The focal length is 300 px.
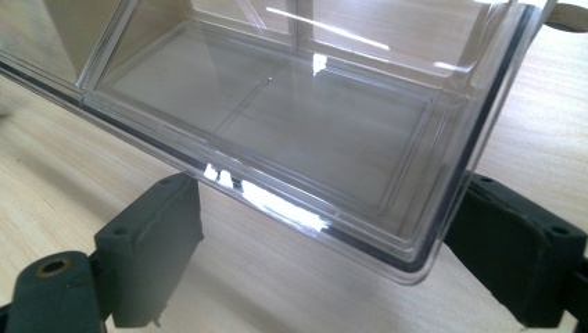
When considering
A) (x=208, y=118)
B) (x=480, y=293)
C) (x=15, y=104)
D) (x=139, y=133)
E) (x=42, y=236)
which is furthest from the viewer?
(x=15, y=104)

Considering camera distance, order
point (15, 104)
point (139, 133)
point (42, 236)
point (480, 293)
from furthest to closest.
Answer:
point (15, 104)
point (42, 236)
point (480, 293)
point (139, 133)

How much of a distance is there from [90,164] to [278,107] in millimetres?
131

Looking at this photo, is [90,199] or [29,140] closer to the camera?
[90,199]

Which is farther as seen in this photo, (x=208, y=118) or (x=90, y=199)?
(x=208, y=118)

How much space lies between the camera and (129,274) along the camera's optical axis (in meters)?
0.065

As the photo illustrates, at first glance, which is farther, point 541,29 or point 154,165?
point 541,29

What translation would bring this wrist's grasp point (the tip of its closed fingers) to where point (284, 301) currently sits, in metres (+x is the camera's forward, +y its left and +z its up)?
(0.029, 0.013, -0.057)

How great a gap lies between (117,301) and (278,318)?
0.087 m

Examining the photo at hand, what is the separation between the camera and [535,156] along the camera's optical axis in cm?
18.0

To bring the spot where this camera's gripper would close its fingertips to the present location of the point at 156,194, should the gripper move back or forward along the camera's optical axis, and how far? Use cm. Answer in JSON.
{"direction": "back", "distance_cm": 3.4}

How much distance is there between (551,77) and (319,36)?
17.7 centimetres

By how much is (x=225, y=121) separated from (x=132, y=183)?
0.236 ft

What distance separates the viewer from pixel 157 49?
26.9 cm

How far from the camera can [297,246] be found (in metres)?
0.157

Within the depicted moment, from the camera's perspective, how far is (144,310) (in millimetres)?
69

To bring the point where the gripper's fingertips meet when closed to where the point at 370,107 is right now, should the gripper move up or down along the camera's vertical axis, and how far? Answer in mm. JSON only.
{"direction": "up", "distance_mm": 47}

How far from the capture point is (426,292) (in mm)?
139

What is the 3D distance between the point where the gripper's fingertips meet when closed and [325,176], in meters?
0.067

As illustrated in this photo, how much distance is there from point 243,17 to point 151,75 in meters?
0.099

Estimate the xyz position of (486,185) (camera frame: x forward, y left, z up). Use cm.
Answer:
(8.1, -5.2, -0.5)

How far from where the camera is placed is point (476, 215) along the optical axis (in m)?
0.079

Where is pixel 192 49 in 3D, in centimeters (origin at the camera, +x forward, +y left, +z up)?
(26.5, 9.0, 10.3)

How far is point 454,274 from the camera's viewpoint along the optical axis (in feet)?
0.471

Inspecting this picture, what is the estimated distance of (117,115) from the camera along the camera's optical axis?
4.23 inches

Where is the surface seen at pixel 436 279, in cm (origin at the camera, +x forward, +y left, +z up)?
(14.2, -6.8, -5.4)

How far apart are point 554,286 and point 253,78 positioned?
0.215 metres
